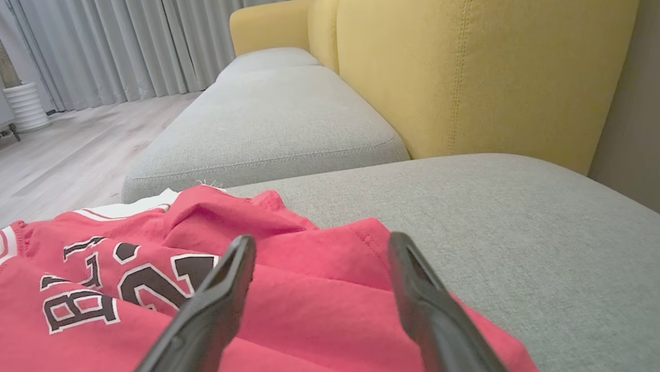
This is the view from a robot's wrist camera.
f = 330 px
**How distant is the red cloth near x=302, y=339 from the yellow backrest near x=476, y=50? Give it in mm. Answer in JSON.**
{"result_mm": 489}

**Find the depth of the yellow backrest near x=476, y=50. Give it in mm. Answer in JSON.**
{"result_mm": 504}

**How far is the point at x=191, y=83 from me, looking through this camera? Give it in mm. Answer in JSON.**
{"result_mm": 3420}

